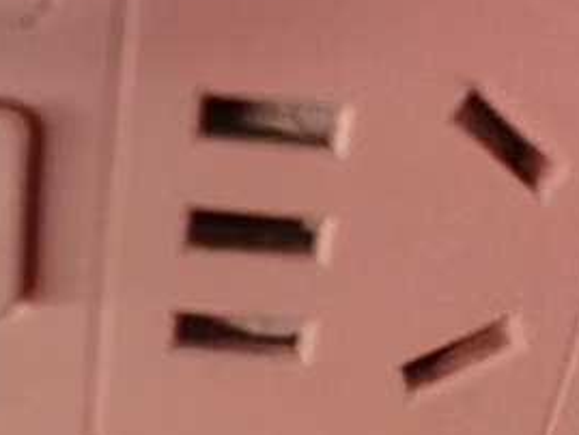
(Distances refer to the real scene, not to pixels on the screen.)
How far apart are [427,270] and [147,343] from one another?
19mm

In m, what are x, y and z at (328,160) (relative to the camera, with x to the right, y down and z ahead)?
(0.002, -0.003, 0.045)

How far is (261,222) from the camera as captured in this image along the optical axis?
47 millimetres

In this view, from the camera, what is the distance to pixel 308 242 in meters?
0.047

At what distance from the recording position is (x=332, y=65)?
0.044 metres

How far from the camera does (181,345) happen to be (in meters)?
0.047

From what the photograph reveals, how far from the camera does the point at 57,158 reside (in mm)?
44

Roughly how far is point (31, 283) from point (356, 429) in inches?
0.97

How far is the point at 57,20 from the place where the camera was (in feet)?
0.136

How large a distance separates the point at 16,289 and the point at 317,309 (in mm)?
20

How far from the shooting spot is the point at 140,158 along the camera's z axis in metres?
0.044

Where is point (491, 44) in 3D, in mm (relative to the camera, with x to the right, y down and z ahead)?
(13, -11, 45)

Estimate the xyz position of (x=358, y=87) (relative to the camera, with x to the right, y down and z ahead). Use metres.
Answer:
(0.004, -0.008, 0.044)

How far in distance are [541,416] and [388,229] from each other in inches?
0.80

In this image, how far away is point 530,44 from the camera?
0.045m

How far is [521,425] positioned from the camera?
0.173 ft
